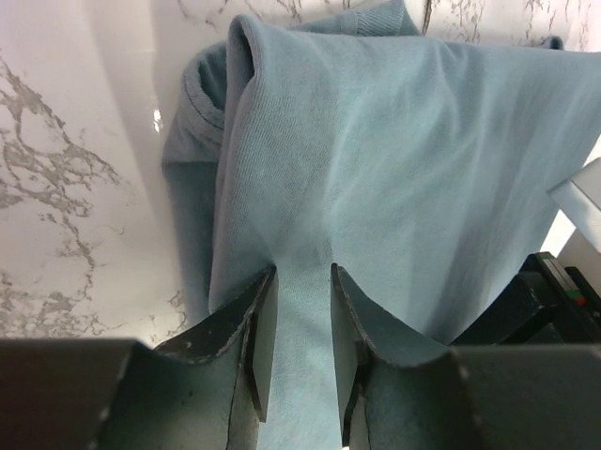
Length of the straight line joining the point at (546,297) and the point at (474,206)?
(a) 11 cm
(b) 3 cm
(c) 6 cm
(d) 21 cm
c
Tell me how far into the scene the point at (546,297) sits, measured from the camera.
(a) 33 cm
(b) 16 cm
b
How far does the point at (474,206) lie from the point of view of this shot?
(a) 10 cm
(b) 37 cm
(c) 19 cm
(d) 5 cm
c
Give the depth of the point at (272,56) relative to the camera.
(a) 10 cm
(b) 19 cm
a
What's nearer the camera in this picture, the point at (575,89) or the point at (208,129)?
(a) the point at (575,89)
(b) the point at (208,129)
b
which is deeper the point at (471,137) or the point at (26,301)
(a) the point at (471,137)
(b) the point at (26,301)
a
